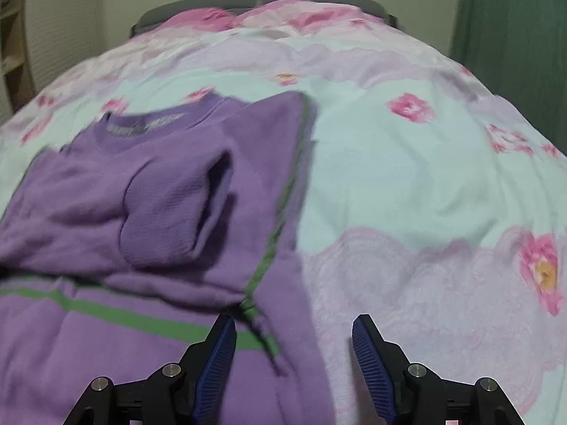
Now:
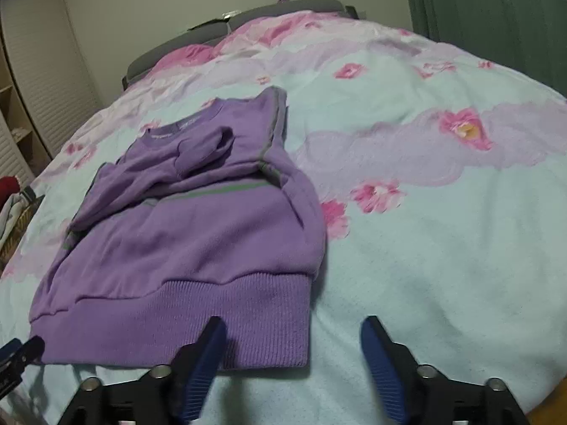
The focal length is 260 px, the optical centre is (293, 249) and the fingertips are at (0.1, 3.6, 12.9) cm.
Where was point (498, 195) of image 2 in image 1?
[554, 419]
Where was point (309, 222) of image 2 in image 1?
out of view
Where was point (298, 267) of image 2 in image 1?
out of view
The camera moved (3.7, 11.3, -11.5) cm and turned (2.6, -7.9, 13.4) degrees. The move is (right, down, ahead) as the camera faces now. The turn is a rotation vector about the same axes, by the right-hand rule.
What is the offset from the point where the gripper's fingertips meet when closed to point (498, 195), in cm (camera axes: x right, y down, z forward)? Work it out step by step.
Match in image 1: (554, 419)
Lens distortion: too large to triangulate
Depth by eye ≈ 15.3 cm
Right of the camera ≈ 16.0 cm
Down from the camera ≈ -4.2 cm
From the fingertips = (right, down, depth) - fingertips = (16.0, -4.2, 15.3) - (0.1, 3.6, 12.9) = (15.9, -7.8, 2.4) cm
Would the fingertips close on that exact spot? no
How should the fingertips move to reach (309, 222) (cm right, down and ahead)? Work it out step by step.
Match in image 1: out of view, so can't triangulate
Depth by eye ≈ 15.9 cm
Right of the camera = (x - centre x) · depth / focal length = (309 - 293) · 15.9 / 260 = 1.0 cm
Down from the camera = (y - centre y) · depth / focal length = (222 - 249) · 15.9 / 260 = -1.7 cm
From the fingertips = (right, down, depth) - fingertips = (1.0, -1.7, 15.9) - (0.1, 3.6, 12.9) = (0.9, -5.3, 3.0) cm
Would the fingertips close on that exact spot? no
